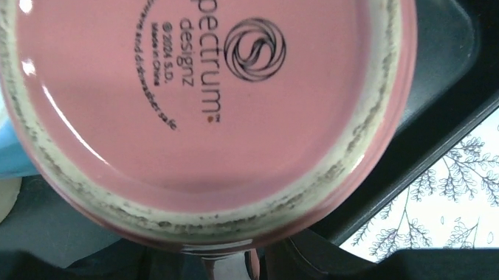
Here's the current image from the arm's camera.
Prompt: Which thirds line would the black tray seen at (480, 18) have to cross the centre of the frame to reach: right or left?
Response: Left

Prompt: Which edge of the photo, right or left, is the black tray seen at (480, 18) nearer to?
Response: Right

